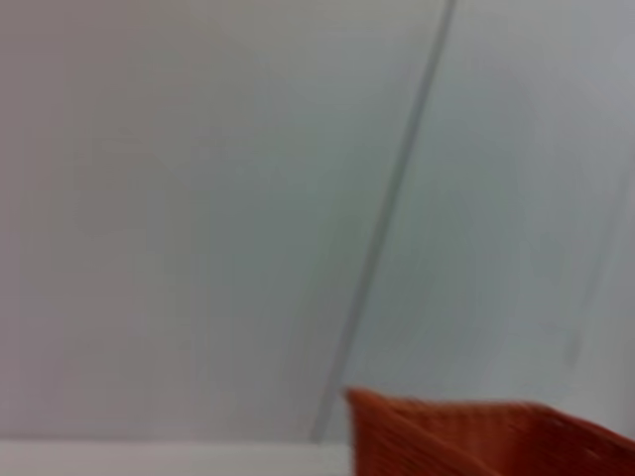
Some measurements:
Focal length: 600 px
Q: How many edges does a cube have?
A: A cube has twelve edges.
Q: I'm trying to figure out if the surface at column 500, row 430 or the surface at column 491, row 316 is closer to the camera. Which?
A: the surface at column 500, row 430
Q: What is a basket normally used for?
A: Holding or carrying items
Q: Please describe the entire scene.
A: The scene is slightly blurred and is mostly filled by a smooth, pale grey surface crossed by a darker slanted line. A reddish-orange object resembling a basket or container is partly visible in the lower right, and a lighter strip runs along the bottom on the left.
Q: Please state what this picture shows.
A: The picture shows part of a reddish-orange, basket-like object in front of a plain, pale grey background with a darker slanted line.
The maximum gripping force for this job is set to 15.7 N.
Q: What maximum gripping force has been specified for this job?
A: The maximum gripping force specified is 15.7 N.
